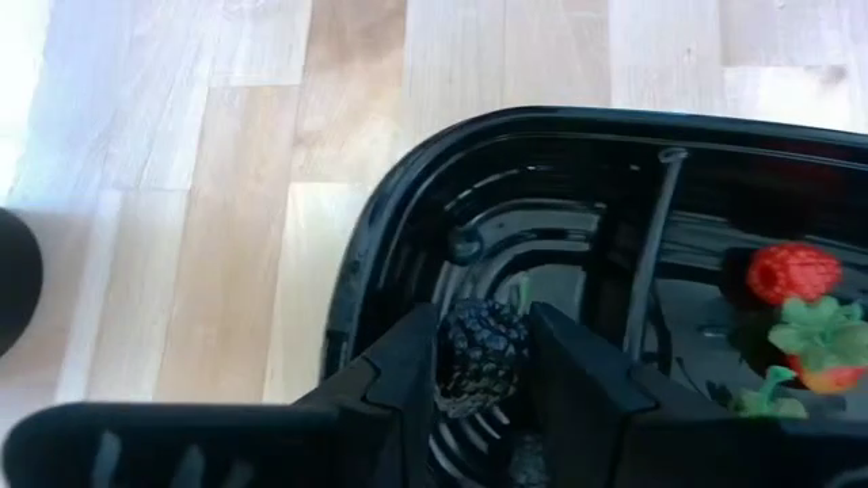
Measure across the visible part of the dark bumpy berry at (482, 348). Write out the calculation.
True size ≈ 2.6 cm
Edges: (481, 409), (484, 299)
Size in the image = sqrt((484 - 481)^2 + (409 - 299)^2) = 110 px
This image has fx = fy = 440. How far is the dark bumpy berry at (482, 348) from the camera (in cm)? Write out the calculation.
Distance from the camera = focal length * true size / size in the image = 440 * 2.6 / 110 = 10.4 cm
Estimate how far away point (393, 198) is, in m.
0.139
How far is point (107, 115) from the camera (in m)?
0.211
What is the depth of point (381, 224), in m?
0.138
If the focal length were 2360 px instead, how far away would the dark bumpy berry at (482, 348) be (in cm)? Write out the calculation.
Distance from the camera = focal length * true size / size in the image = 2360 * 2.6 / 110 = 55.8 cm
